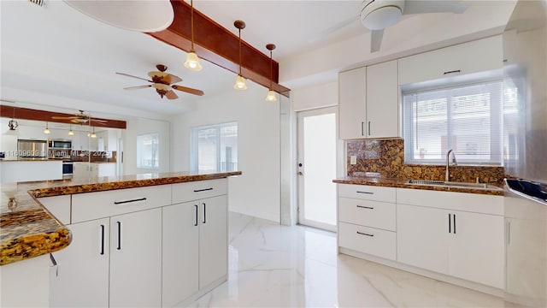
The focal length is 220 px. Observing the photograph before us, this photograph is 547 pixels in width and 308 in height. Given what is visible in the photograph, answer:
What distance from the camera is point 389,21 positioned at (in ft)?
5.34

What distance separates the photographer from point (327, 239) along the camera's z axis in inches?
125

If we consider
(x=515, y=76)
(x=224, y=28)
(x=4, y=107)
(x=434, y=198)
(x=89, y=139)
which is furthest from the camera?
(x=89, y=139)

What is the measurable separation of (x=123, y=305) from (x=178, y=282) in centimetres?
36

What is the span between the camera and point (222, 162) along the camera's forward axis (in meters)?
5.07

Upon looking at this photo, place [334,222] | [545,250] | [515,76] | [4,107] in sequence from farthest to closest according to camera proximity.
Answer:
[4,107]
[334,222]
[515,76]
[545,250]

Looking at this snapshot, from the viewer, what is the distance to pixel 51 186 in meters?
1.22

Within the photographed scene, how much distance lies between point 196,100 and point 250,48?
10.00 ft

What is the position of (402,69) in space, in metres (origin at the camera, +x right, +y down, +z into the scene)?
(1.47, -0.96, 2.50)

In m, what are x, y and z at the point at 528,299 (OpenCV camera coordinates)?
(1.21, 0.69, 1.04)

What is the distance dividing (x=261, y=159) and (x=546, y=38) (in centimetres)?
367

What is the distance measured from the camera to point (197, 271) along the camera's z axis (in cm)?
182

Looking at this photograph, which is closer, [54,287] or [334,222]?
[54,287]

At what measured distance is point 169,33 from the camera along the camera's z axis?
1984 millimetres

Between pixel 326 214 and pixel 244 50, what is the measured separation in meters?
2.73

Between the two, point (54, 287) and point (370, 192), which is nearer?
point (54, 287)

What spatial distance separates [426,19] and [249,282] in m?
3.17

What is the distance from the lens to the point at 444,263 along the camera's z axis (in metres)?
2.05

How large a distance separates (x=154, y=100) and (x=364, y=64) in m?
4.44

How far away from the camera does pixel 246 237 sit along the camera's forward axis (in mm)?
3289

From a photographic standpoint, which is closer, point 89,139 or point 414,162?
point 414,162

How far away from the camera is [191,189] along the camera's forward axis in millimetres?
1790

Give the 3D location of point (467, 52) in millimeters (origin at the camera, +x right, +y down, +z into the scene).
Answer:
(1933, -1007, 2182)
